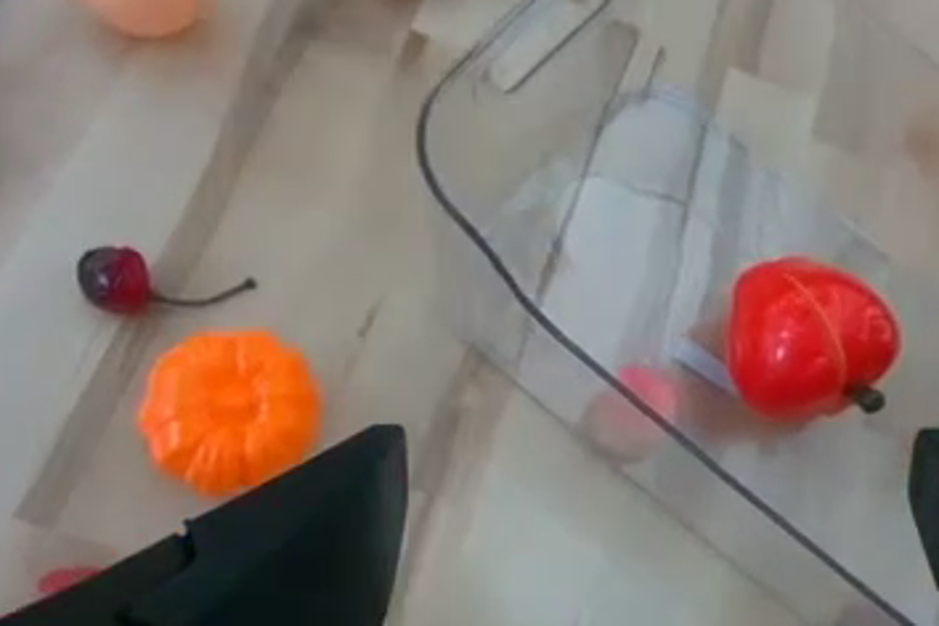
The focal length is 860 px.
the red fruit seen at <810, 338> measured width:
0.061 metres
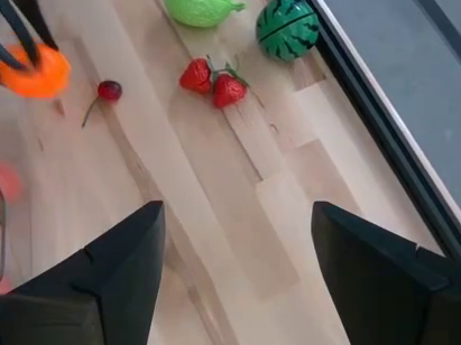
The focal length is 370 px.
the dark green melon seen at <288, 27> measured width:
0.058 metres
